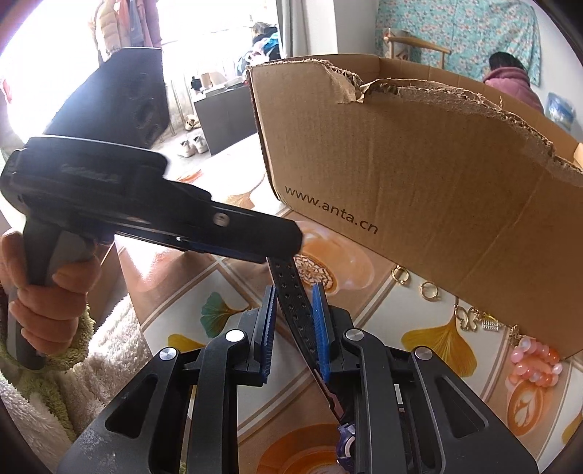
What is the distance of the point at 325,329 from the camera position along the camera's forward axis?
8.8 cm

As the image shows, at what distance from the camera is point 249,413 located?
0.103 m

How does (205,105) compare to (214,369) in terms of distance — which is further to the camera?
(205,105)

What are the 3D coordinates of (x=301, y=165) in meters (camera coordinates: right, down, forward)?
(0.003, -0.061, 0.167)

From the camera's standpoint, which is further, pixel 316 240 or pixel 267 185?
pixel 267 185

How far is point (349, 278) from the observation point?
0.529 feet

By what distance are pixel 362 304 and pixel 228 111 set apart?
4.533 ft

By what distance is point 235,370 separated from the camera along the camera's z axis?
69 millimetres

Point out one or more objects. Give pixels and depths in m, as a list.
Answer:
- perforated black strap [291,291]: 0.145 m
- box wall [418,175]: 0.104 m

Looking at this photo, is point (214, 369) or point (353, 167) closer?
point (214, 369)

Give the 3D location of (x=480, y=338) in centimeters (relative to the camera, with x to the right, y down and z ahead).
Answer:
(13.3, 6.8, 11.4)

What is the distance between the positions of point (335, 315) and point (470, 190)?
0.091 meters

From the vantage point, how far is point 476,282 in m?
0.118

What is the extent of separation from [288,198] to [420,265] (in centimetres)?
13.0

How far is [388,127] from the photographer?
0.098 metres

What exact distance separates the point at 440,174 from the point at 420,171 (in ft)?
0.038

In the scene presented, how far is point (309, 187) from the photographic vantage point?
178 millimetres

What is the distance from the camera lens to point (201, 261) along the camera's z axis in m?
0.186
